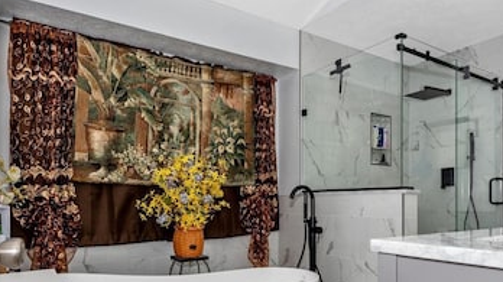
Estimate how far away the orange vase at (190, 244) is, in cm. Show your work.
Endpoints: (172, 242), (204, 242)
True span ≈ 22.0 cm
Apparent span = 204 - 172 = 32 px
Focal length ≈ 420 px
Distance = focal length · true span / apparent span = 420 · 22.0 / 32 = 288.8 cm
